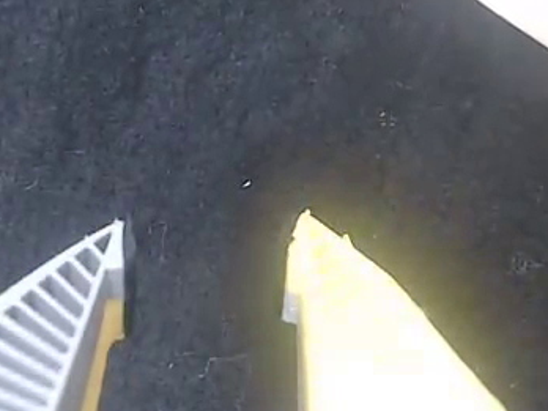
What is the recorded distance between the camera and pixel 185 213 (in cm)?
16.4

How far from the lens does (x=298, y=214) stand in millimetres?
167

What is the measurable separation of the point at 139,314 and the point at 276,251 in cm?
3.4

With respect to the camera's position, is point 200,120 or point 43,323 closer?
point 43,323

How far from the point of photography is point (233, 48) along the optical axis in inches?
6.43

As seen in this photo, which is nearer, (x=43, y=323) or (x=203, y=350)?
(x=43, y=323)

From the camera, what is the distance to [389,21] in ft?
0.547

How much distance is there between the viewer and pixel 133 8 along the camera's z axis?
16.0 centimetres

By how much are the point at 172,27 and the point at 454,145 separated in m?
0.071

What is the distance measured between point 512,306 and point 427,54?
0.199 feet

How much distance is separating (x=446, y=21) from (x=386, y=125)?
28mm

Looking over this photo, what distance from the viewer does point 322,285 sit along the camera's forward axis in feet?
0.379

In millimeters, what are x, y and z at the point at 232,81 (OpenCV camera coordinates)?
(-10, -29, 164)

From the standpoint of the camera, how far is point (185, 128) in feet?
0.535

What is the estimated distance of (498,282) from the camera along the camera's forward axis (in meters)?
0.172

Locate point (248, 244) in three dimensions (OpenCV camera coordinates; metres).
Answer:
(-0.006, 0.009, 0.166)

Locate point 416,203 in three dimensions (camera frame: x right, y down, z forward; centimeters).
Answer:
(3.2, -0.1, 16.9)

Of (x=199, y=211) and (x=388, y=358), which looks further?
(x=199, y=211)

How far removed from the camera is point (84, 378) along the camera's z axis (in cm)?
10.0

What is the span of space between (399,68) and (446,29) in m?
0.014

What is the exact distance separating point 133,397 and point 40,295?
0.216 feet
